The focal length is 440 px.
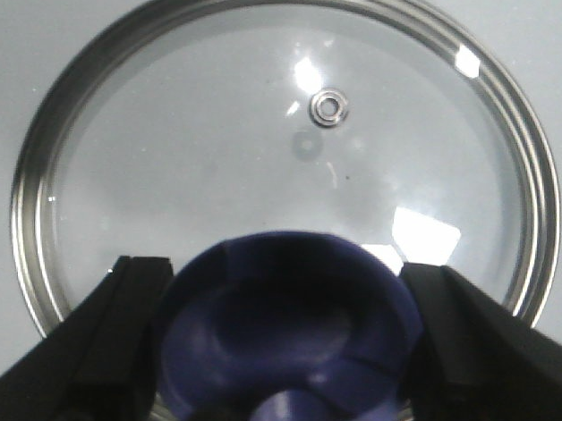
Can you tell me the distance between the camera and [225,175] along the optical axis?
14.5cm

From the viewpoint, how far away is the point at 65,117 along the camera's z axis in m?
0.136

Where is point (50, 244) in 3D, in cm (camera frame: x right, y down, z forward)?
(-7.8, 1.1, 15.0)

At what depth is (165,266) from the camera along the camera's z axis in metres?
0.102

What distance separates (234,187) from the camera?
0.479 ft

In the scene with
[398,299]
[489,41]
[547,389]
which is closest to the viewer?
[547,389]

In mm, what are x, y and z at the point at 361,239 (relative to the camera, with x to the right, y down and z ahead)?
(28, 10, 153)

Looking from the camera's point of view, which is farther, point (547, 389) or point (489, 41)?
point (489, 41)

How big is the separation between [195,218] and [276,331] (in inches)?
2.69

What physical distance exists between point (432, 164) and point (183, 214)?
85mm

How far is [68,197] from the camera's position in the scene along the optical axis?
0.479 ft

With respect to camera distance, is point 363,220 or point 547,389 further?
point 363,220

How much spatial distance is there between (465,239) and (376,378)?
0.080 metres

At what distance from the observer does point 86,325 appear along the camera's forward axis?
0.083m

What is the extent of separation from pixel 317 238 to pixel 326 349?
0.024m

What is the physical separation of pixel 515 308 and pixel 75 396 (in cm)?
14.3

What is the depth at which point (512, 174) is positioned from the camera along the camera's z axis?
14.5cm

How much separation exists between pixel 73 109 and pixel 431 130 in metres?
0.112

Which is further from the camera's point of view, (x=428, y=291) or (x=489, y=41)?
(x=489, y=41)

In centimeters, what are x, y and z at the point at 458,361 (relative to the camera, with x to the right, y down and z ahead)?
(3.2, 2.7, 8.2)

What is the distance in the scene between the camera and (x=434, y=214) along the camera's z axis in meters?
0.150

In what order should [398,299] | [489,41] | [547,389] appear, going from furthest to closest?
[489,41]
[398,299]
[547,389]

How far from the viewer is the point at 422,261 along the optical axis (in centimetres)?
15.6
